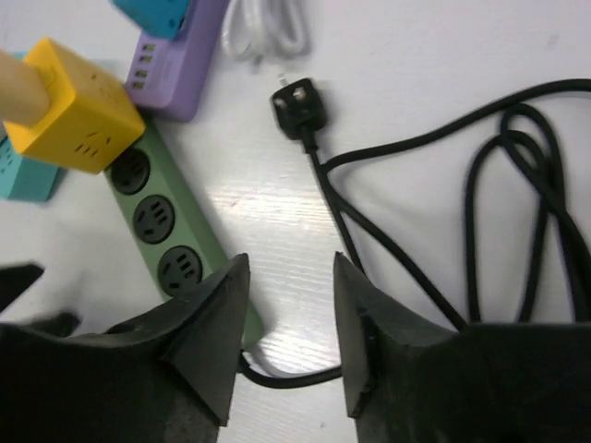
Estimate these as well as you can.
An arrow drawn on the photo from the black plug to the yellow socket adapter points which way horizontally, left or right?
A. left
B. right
A. left
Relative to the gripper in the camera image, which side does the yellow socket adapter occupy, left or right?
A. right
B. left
B. left
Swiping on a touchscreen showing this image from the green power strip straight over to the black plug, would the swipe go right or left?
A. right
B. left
A. right
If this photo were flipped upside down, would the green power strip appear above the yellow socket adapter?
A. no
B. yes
B. yes
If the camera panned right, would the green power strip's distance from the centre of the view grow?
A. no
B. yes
B. yes
